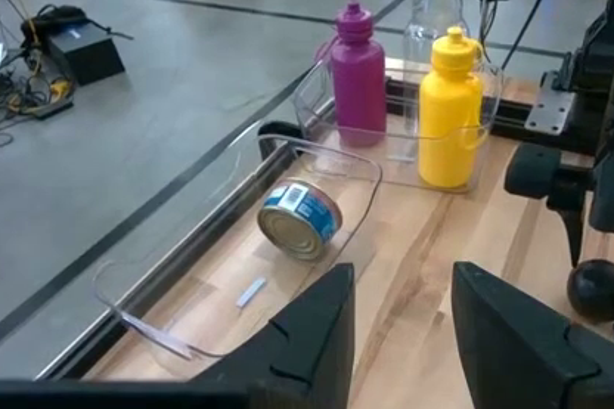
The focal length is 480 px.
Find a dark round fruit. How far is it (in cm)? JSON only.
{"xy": [597, 288], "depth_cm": 43.2}
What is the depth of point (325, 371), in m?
0.066
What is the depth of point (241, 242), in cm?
56.3
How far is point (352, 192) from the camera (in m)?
0.624
